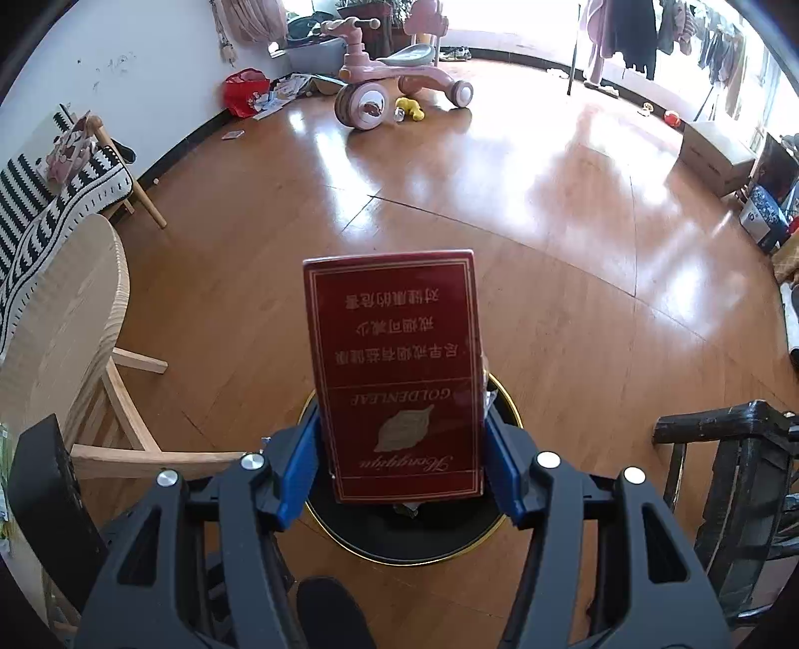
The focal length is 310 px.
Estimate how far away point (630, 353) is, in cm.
57.7
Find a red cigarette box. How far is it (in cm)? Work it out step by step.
Position in the image: (392, 323)
Opposite edges: (315, 384), (482, 370)
Apparent size = sqrt((482 - 315)**2 + (384 - 370)**2) = 168 px
Real size ~ 5.4 cm
Depth = focal length * real size / apparent size = 310 * 5.4 / 168 = 10.0 cm
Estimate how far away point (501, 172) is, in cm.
91.3
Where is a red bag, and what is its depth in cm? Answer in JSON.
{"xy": [250, 84], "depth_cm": 135.7}
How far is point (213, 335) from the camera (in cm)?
70.0
